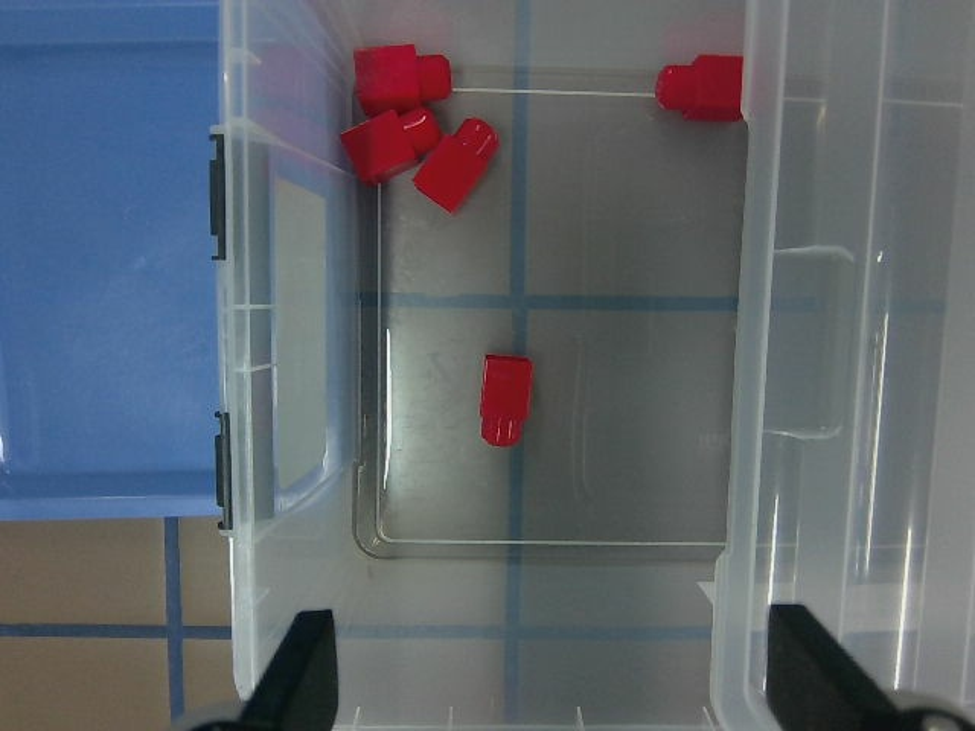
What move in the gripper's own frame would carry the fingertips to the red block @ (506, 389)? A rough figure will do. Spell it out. One centimetre to the left, one centimetre up, twenty-nine centimetres forward.
